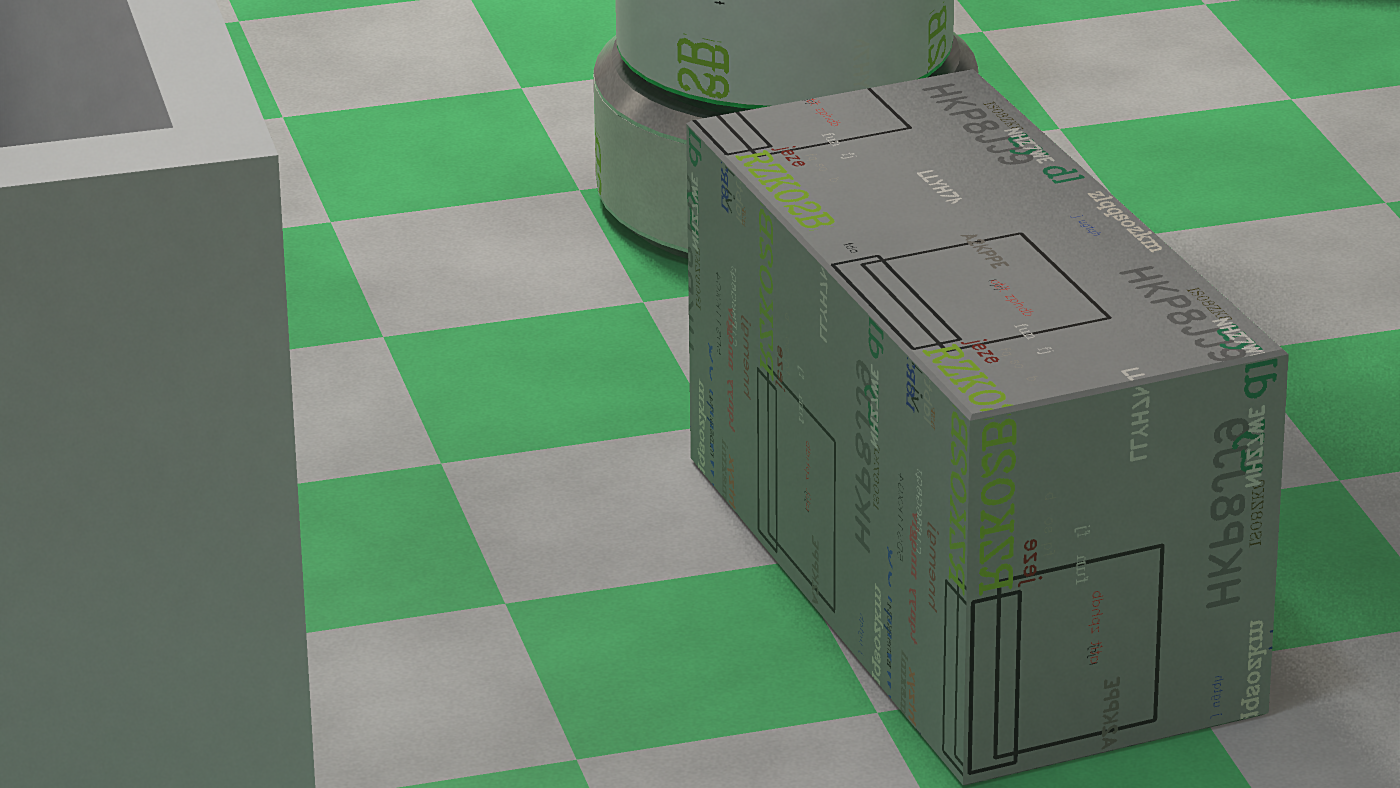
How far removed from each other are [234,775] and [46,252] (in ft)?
0.316

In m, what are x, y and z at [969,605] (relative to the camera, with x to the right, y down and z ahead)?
(0.047, 0.037, 0.827)

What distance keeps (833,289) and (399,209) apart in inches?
8.54

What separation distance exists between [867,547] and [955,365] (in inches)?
2.17

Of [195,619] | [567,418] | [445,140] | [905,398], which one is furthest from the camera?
[445,140]

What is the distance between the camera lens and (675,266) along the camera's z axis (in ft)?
3.371

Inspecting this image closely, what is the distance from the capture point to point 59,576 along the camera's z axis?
70.9cm

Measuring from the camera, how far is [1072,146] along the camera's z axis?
42.46 inches

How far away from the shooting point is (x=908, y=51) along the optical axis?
1011 mm

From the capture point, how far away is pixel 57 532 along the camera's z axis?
70.5cm

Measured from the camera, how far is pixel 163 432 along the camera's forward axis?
2.303 ft

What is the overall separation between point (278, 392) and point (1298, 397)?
0.327m

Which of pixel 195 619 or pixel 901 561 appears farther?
pixel 901 561

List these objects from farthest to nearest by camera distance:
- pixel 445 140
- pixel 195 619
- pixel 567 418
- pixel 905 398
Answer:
pixel 445 140 > pixel 567 418 > pixel 905 398 > pixel 195 619

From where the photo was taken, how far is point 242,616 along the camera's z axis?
2.362 ft

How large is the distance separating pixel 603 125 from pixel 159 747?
1.093 feet

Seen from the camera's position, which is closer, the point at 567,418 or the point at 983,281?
the point at 983,281

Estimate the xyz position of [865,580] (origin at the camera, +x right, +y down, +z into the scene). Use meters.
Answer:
(0.031, 0.034, 0.871)

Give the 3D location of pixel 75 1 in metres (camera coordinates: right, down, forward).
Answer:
(-0.108, -0.068, 0.819)

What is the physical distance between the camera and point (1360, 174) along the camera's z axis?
3.491 feet

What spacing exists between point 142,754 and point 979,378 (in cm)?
17.4

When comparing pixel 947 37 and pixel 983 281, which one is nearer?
pixel 983 281

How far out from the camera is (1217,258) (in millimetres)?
1028
